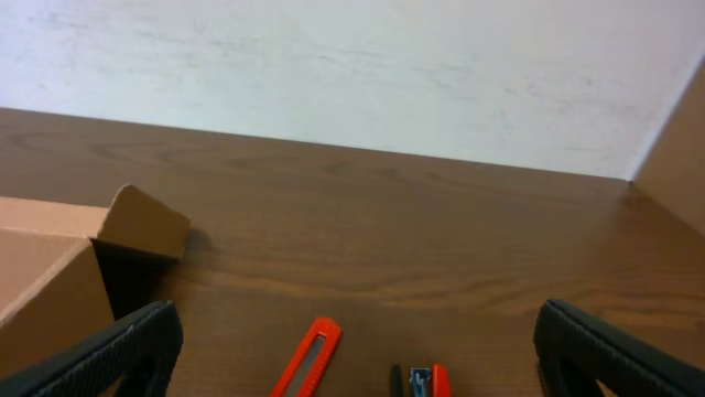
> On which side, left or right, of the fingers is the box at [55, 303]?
left
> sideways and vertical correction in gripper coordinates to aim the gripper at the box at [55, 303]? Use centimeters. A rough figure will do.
left: 14, then down: 5
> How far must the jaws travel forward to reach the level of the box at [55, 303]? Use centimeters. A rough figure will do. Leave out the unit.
6
